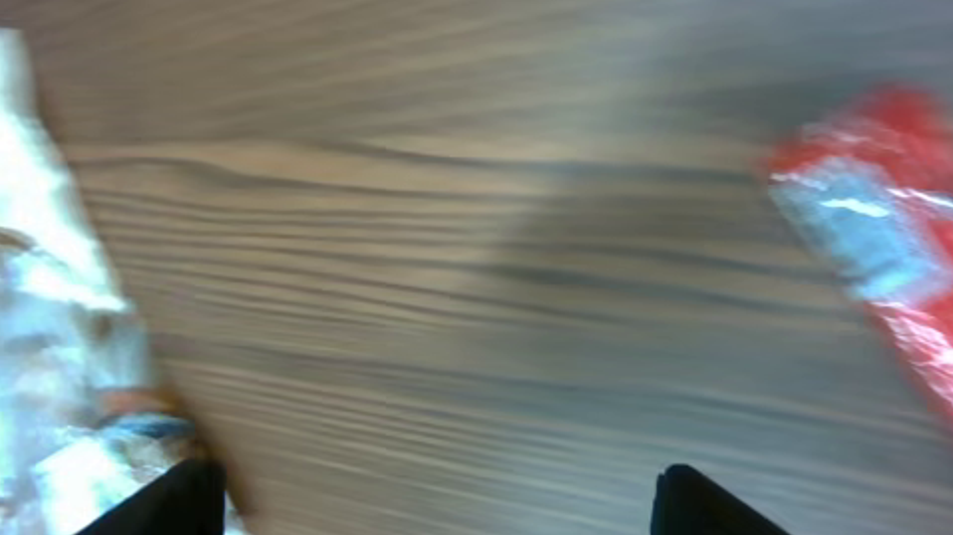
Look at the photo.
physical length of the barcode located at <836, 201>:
38 mm
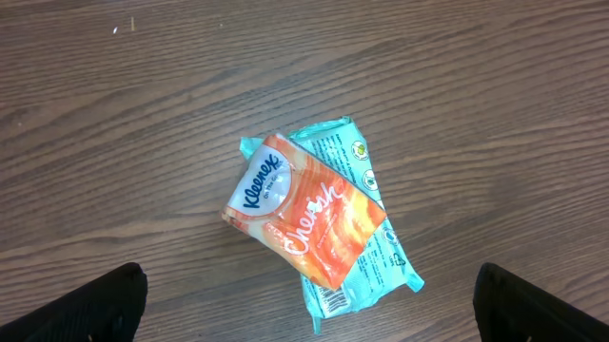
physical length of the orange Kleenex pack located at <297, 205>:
73 mm
